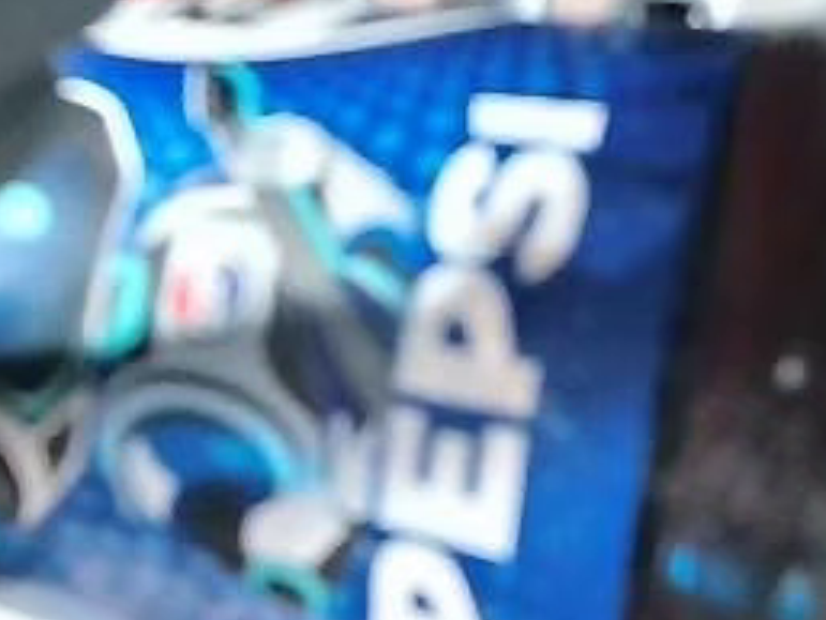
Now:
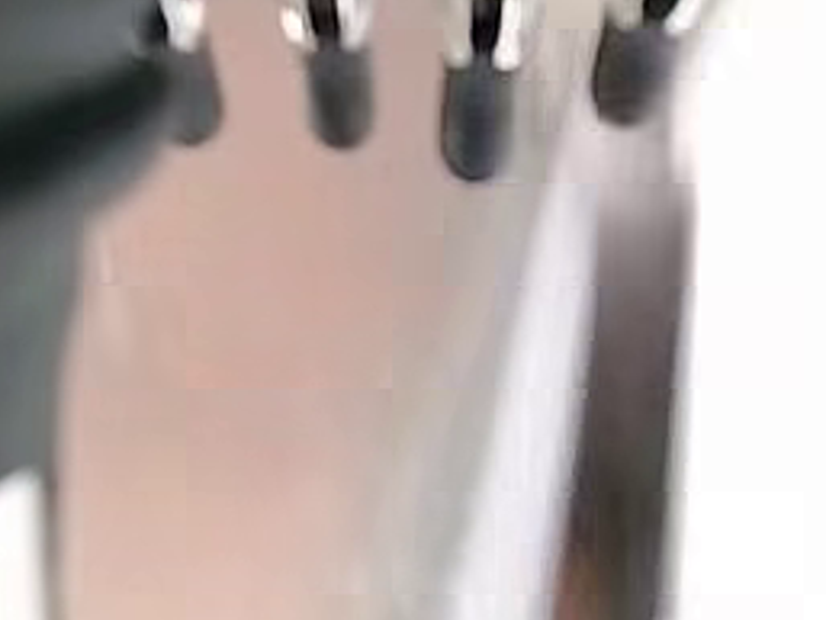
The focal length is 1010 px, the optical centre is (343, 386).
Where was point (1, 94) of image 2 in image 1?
on the gripper
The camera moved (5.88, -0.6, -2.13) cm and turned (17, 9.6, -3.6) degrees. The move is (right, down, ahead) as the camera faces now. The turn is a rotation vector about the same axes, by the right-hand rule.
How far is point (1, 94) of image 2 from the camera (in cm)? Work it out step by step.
Match in image 1: it moves with the camera, so can't triangulate
Depth ≈ 6.0 cm
